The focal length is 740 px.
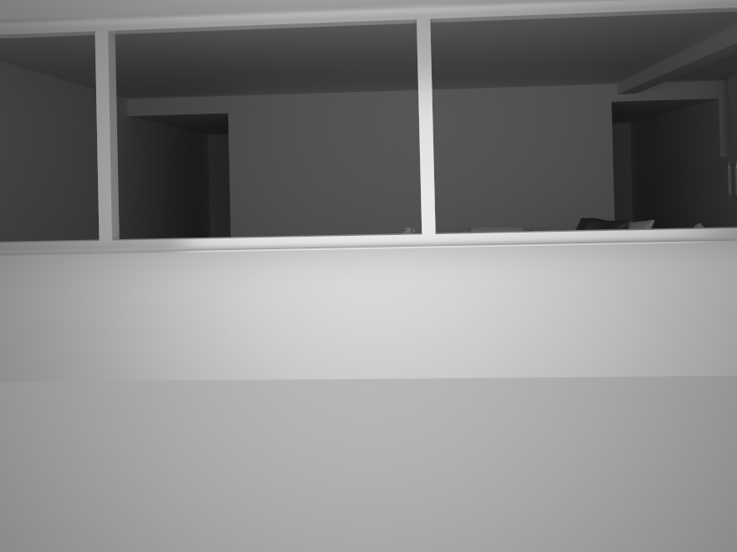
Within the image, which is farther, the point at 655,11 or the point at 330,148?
the point at 330,148

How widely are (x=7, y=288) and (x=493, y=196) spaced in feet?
21.5

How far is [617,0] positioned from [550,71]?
14.4ft

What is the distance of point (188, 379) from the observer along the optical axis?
16.0 ft

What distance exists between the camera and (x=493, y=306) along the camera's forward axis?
4693 mm

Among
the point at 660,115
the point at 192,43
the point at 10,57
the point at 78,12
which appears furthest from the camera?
the point at 660,115

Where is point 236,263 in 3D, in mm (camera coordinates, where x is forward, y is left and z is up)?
(4756, 848, 78)

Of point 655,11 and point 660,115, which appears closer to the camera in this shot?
point 655,11

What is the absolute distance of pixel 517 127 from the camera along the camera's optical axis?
384 inches

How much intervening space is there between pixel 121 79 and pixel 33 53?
5.46 ft

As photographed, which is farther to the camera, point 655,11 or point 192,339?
point 192,339

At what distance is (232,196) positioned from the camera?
1011 cm

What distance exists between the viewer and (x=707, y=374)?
467 centimetres

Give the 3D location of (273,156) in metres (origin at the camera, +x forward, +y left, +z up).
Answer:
(10.01, 1.30, 1.63)

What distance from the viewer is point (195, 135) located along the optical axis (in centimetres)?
1318

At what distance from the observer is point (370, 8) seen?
4152mm

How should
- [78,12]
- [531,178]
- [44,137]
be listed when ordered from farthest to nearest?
[531,178]
[44,137]
[78,12]

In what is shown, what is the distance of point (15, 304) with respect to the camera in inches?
192

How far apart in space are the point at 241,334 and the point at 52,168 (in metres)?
4.38

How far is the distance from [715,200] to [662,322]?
242 inches

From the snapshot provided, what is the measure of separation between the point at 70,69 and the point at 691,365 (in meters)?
6.40

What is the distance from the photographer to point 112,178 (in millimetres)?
4440

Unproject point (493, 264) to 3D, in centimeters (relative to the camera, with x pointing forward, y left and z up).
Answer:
(466, -79, 7)
